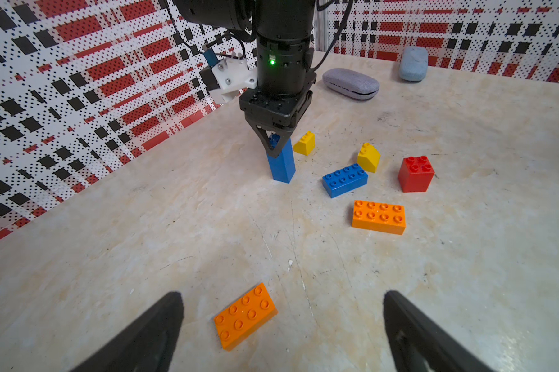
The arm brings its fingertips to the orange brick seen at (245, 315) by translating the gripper 3.8 centimetres left, 13.3 centimetres down and 7.9 centimetres forward.
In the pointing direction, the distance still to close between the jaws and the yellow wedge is 31.7 centimetres.
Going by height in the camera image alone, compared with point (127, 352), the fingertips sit higher.
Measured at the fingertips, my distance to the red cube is 27.8 centimetres.
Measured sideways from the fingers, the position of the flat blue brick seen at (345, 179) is 9.9 centimetres right.
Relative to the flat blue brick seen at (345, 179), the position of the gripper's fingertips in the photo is lower.
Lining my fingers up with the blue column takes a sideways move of 0.6 centimetres right.
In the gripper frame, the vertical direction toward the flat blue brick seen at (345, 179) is down.
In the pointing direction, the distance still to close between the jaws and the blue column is 25.5 centimetres.
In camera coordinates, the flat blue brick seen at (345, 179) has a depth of 32.2 centimetres.
